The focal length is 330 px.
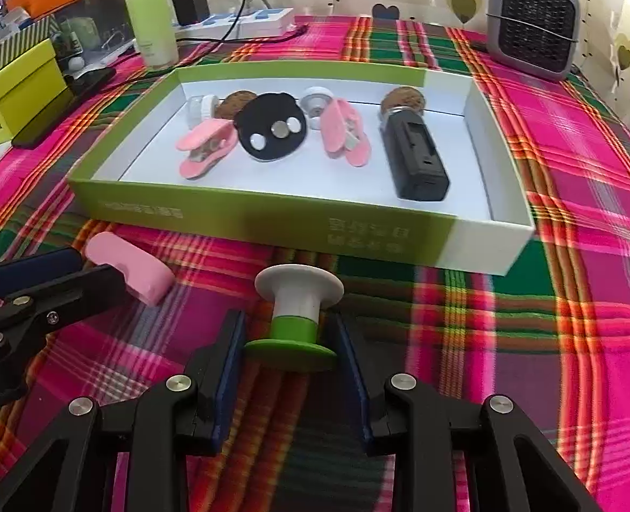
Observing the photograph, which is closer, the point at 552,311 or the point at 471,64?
the point at 552,311

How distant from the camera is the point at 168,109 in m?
0.231

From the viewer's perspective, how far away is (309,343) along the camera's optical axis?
0.334 ft

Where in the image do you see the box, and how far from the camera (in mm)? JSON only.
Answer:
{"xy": [268, 210], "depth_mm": 137}

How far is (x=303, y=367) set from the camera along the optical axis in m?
0.111

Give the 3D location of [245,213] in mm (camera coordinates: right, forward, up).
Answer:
(-30, 141, 19)

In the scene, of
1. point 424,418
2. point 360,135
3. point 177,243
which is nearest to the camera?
point 424,418

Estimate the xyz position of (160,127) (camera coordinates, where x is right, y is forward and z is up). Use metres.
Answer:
(-0.121, 0.228, 0.102)

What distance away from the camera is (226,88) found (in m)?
0.239

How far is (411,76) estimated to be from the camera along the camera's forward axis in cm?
20.5

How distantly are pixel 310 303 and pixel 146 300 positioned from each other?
0.070 meters

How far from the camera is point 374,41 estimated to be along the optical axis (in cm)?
33.6

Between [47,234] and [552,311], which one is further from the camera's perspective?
[47,234]

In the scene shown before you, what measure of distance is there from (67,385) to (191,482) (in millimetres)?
77

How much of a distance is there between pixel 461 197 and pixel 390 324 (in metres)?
0.089

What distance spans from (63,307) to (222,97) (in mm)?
217

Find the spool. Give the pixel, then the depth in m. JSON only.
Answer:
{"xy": [297, 317], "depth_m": 0.112}

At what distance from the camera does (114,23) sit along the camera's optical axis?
0.419m

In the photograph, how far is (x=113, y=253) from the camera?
0.133 metres
